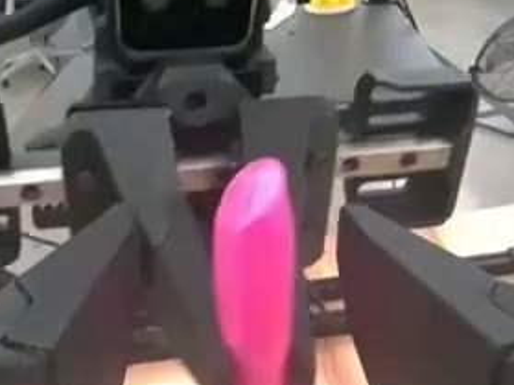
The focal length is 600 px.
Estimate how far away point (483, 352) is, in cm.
6.4
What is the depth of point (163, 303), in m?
0.15
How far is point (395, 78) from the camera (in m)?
0.20
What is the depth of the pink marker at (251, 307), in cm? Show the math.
Real span: about 1.4 cm
Endpoints: (216, 307), (292, 307)
Span in the image = 292 - 216 = 76 px
Depth = focal length * real span / span in the image = 600 * 1.4 / 76 = 11.1 cm
